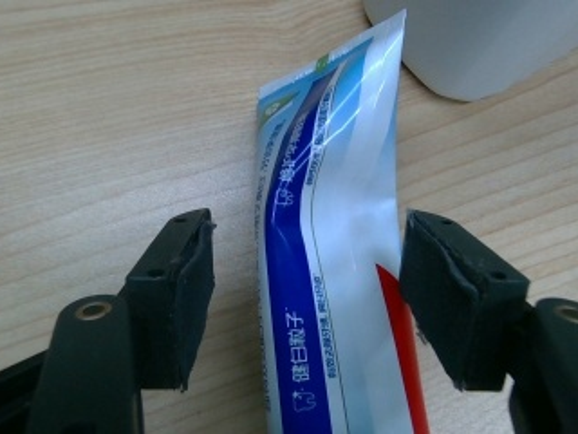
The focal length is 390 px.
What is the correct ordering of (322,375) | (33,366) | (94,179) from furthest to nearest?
(94,179), (322,375), (33,366)

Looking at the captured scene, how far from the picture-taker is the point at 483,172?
14.8cm

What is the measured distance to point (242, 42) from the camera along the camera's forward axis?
156 mm

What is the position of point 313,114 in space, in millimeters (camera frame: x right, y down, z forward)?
(6, -28, 107)

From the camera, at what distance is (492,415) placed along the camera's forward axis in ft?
0.398

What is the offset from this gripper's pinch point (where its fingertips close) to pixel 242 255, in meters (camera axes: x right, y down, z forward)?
(-0.020, 0.005, 0.015)

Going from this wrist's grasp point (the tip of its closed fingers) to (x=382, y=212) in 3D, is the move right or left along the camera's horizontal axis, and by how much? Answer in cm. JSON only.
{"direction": "right", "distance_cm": 2.3}

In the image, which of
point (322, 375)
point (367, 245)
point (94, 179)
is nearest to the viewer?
point (322, 375)

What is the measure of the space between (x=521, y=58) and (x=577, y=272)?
0.246 feet

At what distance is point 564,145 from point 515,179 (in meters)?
0.027

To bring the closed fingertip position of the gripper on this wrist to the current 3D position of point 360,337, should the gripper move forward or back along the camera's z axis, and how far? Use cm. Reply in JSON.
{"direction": "back", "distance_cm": 1.9}

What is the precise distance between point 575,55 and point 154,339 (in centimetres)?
19.8

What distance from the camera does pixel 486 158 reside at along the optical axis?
0.492 ft

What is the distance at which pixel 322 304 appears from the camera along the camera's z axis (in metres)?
0.094

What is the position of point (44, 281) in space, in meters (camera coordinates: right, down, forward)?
(-0.078, 0.020, 0.120)

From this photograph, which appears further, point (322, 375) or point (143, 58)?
point (143, 58)

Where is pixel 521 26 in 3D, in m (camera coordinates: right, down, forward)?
(0.068, -0.056, 0.117)

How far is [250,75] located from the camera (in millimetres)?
151

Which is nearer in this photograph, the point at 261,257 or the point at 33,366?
the point at 33,366

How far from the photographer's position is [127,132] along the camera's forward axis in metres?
0.138

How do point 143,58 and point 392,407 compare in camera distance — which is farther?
point 143,58

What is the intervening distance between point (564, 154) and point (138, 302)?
0.162 m

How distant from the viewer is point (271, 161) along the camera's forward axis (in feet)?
0.355

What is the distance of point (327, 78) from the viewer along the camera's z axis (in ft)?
0.382

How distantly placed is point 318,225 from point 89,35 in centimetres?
12.3

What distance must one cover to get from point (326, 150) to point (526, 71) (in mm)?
92

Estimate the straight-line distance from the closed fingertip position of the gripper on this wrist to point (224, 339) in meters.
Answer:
0.039
